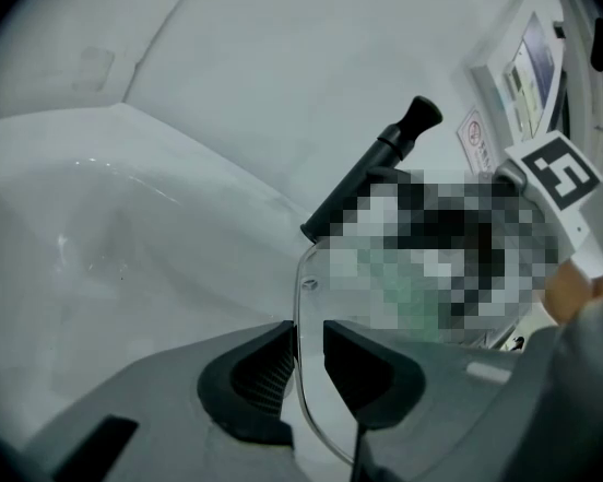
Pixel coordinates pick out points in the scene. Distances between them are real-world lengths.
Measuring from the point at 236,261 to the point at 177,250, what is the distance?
5.2cm

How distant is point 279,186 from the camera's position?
0.275 metres

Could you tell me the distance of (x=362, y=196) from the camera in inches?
7.32

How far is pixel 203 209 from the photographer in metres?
0.151

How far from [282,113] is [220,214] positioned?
0.611 ft

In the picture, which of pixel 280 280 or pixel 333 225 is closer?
pixel 280 280

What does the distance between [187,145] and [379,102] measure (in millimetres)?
311

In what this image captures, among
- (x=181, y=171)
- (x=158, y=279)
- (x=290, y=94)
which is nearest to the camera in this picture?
(x=158, y=279)

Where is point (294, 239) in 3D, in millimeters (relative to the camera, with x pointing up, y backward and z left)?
(1, -207, 9)

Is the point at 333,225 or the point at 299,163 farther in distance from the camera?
the point at 299,163

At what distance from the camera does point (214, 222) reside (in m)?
0.153

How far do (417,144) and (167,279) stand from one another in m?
0.433

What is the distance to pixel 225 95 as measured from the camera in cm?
19.0

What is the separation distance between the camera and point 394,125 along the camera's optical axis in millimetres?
153

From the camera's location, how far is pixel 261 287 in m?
0.150

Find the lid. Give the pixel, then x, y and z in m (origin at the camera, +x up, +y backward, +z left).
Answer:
(306, 292), at (-0.059, -0.185, -0.005)

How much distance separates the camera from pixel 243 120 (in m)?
0.214

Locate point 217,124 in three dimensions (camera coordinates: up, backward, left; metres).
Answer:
(0.181, -0.211, 0.131)
